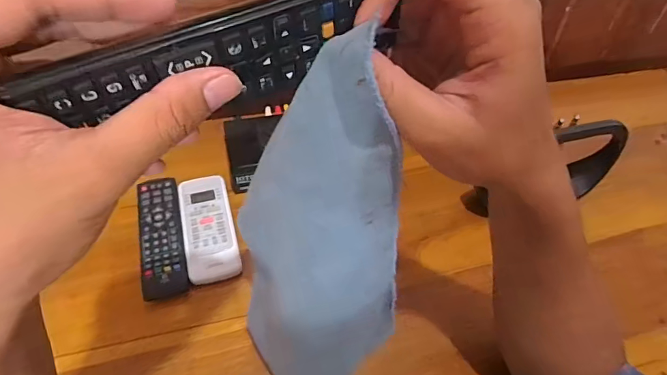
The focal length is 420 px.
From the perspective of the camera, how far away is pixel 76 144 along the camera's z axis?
0.461 feet

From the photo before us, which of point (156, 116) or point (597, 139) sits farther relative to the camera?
point (597, 139)

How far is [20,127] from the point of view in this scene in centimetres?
13.7

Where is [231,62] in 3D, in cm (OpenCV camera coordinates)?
(-4.1, -5.0, 16.7)

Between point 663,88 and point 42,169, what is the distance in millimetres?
886

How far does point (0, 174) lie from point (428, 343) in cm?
37.6

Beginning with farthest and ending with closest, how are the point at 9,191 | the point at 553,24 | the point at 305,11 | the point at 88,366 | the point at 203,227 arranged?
the point at 553,24 → the point at 203,227 → the point at 88,366 → the point at 305,11 → the point at 9,191

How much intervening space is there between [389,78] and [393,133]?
0.081ft

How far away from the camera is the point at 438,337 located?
0.416m

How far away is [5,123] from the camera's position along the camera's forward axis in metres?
0.134

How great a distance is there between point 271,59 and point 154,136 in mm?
58

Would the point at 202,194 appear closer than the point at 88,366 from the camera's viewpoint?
No

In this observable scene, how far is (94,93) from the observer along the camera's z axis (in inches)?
5.85

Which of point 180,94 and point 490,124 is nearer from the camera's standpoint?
point 180,94

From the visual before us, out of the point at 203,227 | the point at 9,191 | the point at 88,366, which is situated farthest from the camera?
the point at 203,227

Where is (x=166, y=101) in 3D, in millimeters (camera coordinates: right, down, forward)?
(-60, -31, 150)

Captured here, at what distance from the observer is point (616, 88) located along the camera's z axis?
2.464 feet

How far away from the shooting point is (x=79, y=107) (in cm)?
15.0

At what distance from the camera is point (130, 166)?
0.147 m

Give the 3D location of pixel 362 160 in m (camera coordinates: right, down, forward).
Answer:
(0.014, -0.013, 0.206)

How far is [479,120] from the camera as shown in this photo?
0.599 feet

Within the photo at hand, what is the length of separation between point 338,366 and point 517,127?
0.775 feet

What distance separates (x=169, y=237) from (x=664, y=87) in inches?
31.98
